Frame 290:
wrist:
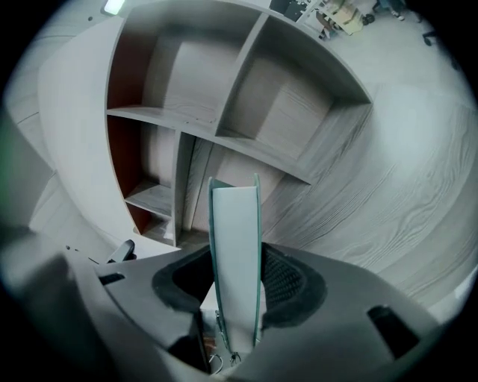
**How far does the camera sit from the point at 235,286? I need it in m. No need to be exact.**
~0.08 meters

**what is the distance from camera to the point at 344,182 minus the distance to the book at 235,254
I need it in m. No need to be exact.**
~0.11 meters

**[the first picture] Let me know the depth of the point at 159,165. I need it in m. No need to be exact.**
~0.37 meters

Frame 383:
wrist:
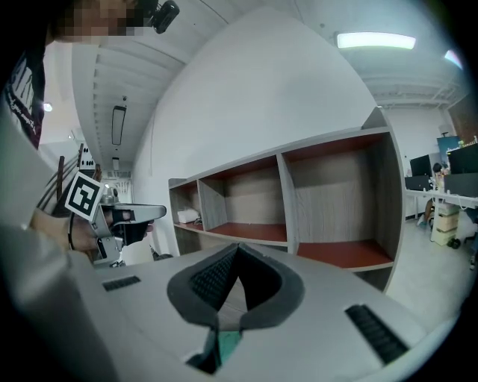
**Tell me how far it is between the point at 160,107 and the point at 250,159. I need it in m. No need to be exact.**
~1.72 meters

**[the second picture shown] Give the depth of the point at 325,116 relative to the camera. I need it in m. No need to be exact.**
~0.26 meters

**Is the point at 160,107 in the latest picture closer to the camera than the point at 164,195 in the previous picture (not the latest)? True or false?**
False

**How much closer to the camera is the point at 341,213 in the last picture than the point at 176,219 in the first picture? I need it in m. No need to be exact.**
0.13 meters

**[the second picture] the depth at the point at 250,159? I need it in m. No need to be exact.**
~0.28 meters

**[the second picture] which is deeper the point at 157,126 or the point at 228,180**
The point at 157,126

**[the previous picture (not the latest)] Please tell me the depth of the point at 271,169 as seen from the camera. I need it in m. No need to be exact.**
~0.40 meters

